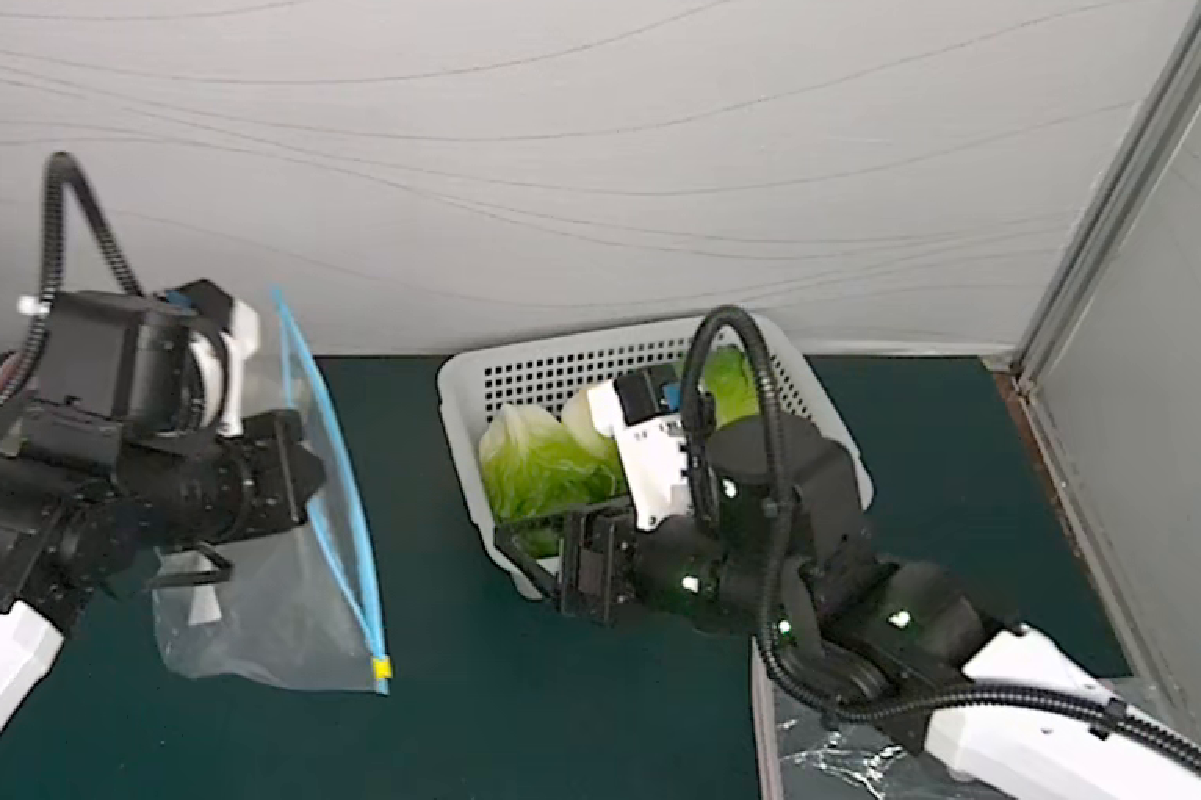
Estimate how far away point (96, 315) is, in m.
0.513
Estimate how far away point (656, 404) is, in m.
0.651
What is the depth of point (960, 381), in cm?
123.2
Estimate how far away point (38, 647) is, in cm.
47.2
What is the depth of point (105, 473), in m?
0.519
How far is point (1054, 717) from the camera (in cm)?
49.8
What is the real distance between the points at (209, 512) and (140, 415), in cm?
7.8
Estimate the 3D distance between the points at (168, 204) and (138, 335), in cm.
62.3
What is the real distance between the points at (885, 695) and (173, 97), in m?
0.796
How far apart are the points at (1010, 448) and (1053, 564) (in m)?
0.147
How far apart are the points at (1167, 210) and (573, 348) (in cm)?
55.6
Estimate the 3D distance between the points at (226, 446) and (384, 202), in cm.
55.5
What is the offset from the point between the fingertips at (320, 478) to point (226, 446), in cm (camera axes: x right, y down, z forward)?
-4.0, -1.8, -9.9
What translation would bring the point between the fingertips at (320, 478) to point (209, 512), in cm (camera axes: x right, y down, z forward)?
-4.4, 1.7, -12.8
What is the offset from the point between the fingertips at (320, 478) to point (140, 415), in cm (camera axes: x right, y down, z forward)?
-6.4, -3.0, -18.6
